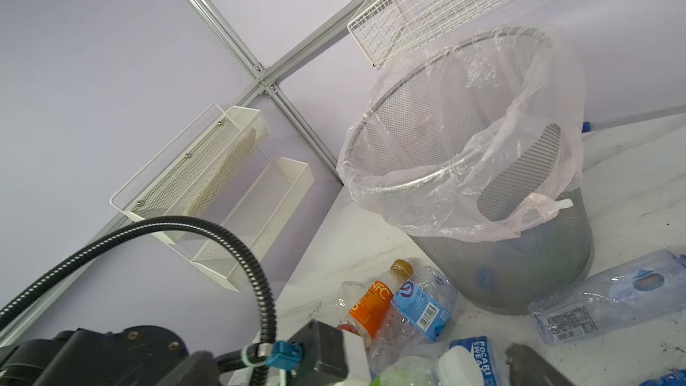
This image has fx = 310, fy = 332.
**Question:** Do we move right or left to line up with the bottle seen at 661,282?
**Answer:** right

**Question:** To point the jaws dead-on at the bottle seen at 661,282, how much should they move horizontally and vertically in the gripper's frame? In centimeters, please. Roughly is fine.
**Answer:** 32 right; 14 down

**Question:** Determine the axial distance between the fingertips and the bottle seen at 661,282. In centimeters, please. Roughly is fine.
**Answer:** 18

